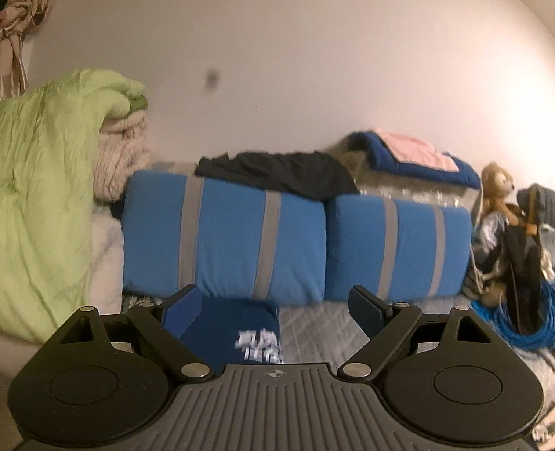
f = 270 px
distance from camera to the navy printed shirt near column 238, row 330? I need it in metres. 0.528
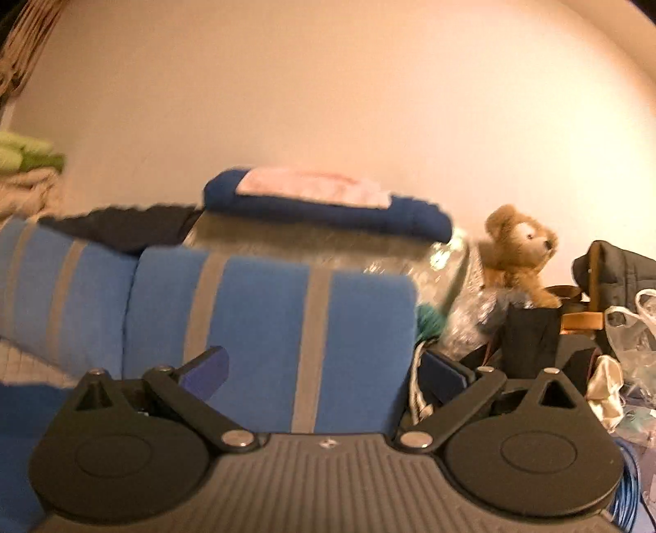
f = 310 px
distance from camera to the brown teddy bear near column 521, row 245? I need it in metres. 0.660
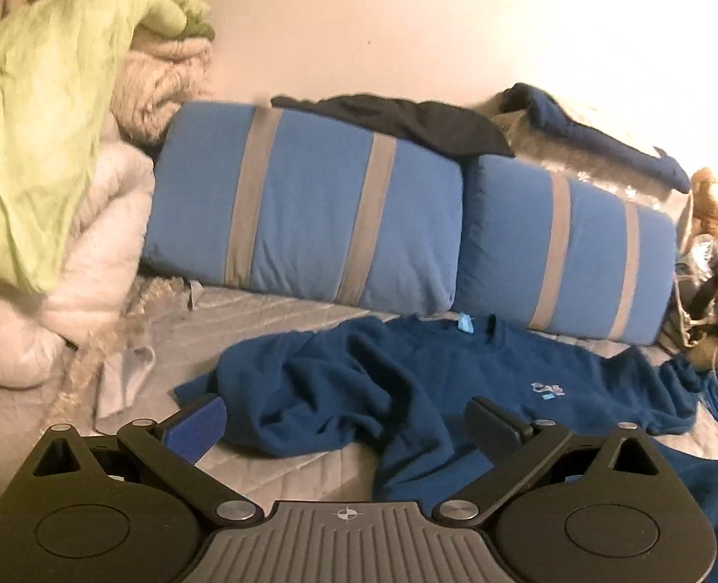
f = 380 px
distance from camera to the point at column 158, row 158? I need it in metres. 0.525
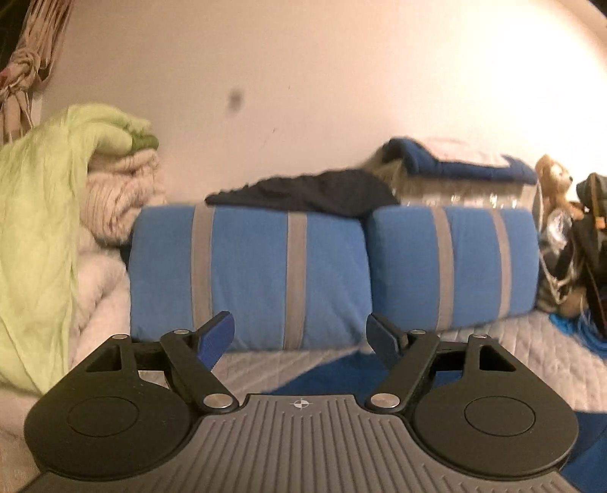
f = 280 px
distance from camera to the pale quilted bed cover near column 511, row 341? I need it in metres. 0.518
